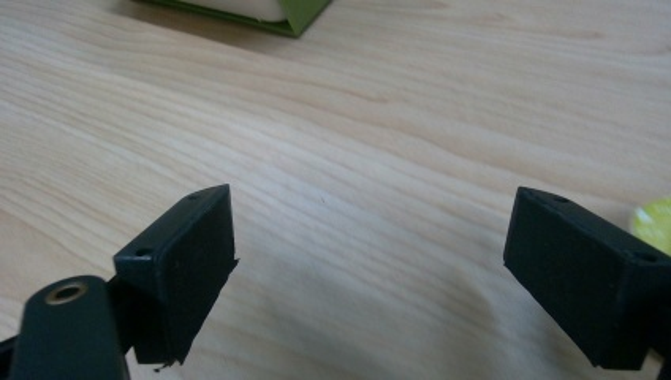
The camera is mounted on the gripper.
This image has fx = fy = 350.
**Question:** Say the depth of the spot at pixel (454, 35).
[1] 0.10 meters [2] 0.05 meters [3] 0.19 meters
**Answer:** 3

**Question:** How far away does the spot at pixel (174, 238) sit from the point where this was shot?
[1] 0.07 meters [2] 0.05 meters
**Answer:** 1

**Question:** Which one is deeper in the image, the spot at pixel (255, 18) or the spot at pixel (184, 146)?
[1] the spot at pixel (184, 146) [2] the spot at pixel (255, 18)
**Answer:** 2

